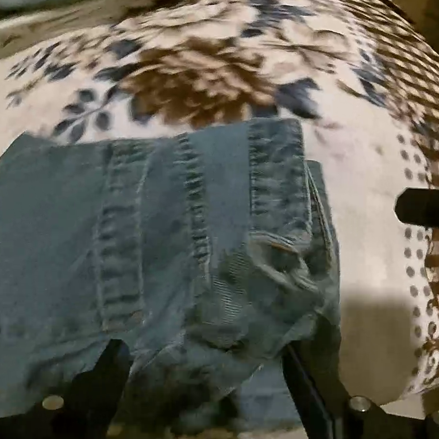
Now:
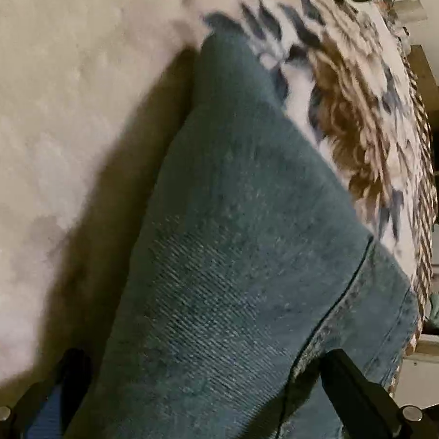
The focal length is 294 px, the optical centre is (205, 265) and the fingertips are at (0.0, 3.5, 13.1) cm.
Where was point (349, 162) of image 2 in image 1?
[183, 113]
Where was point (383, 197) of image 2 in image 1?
[256, 101]
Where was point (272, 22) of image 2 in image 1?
[89, 94]
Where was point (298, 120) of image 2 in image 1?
[119, 128]
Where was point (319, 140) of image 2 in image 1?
[145, 123]
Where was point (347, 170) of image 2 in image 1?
[182, 119]
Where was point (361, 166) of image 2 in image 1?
[203, 103]
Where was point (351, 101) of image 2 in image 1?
[177, 72]
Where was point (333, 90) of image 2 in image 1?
[151, 83]
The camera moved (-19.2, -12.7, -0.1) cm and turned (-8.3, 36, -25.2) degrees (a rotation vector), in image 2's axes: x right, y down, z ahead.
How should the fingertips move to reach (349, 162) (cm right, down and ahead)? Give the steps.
Same point in image 1: (183, 113)
Lens distortion: large, but it mostly cancels out here
Corrected for the turn = (183, 113) rotated by (8.3, -36, 25.2) degrees = (64, -27)
Parallax in x = 64 − 349 = -285 px
Pixels from centre = 64 − 205 = -141 px
Depth = (focal length × move right − pixels from centre × move ahead) / parallax = (294 × (-19.2) − (-141) × (-0.1)) / (-285) = (-5644.8 − 14.1) / (-285) = -5658.9 / (-285) = 19.9 cm
Right of the camera ≈ 11.2 cm
Down from the camera ≈ -8.0 cm
From the fingertips = (right, down, depth) − fingertips = (11.2, -8.0, 19.9) − (0.0, 3.5, 13.1) = (11.2, -11.5, 6.8) cm
If I closed now, would that point be between the fingertips? no
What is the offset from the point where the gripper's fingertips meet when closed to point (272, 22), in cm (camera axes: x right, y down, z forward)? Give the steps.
Same point in image 1: (89, 94)
Lens distortion: too large to triangulate
Depth by eye ≈ 13.6 cm
Right of the camera ≈ 4.3 cm
Down from the camera ≈ -15.5 cm
From the fingertips = (right, down, depth) − fingertips = (4.3, -15.5, 13.6) − (0.0, 3.5, 13.1) = (4.3, -19.0, 0.5) cm
If I closed now, would that point be between the fingertips? no
